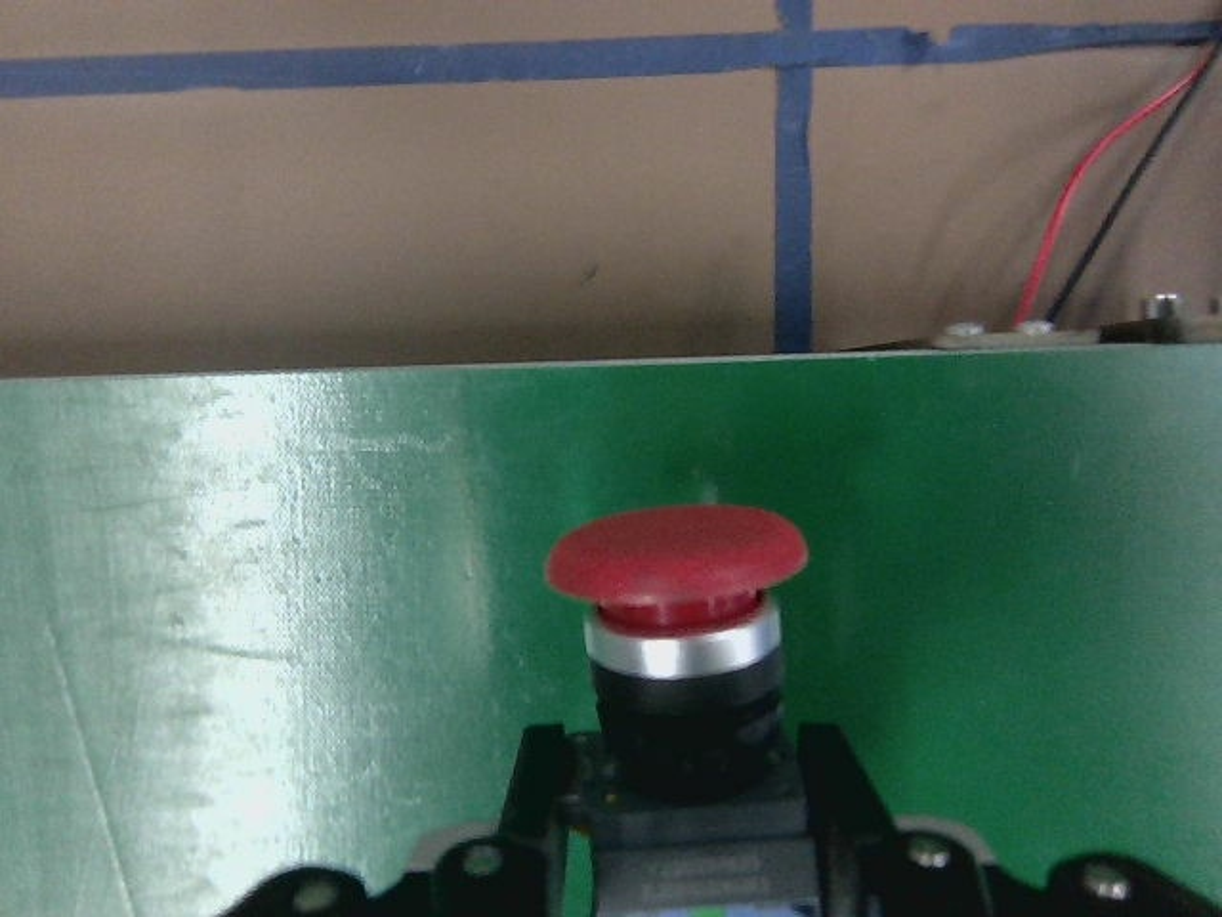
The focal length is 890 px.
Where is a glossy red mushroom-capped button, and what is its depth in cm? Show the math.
Position in the image: (669, 568)
Opposite edges: (547, 576), (804, 561)
Size in the image = sqrt((804 - 547)**2 + (576 - 561)**2) = 257 px
True size ~ 4.1 cm
Distance from the camera = focal length * true size / size in the image = 890 * 4.1 / 257 = 14.2 cm
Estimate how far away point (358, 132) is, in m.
0.24
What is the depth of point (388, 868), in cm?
18.7
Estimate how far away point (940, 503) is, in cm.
18.0
